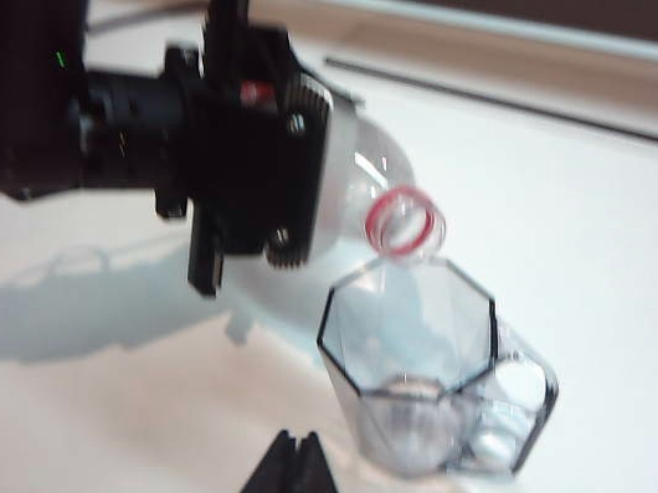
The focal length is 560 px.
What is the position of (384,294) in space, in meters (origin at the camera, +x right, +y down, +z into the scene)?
(0.028, 0.024, 0.283)

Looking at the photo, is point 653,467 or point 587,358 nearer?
point 653,467

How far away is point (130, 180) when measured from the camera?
0.254m

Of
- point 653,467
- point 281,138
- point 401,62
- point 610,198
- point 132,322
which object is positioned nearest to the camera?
point 281,138

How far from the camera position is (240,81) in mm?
261

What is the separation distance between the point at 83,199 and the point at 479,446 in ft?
1.268

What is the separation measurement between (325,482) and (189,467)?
10.39 inches

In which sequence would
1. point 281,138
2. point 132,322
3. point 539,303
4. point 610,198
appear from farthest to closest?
point 610,198, point 132,322, point 539,303, point 281,138

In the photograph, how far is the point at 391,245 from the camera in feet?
0.782

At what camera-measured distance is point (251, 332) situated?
1.249ft

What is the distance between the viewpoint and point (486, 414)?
0.301 metres

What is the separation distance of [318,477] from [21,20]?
0.186 metres

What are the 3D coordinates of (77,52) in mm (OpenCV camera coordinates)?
(-97, -75, 223)

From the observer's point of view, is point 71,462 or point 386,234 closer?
point 386,234

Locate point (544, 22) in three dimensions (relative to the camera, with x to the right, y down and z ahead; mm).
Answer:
(228, -237, 588)

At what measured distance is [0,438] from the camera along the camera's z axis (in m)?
0.349

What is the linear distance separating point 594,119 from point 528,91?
0.236ft

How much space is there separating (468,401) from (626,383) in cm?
14.5

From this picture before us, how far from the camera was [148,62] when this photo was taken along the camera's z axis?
671mm

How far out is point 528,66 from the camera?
1.868 ft

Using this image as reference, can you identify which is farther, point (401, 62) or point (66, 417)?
point (401, 62)

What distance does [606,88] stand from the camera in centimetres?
52.8

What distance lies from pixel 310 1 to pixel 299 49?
0.124 metres
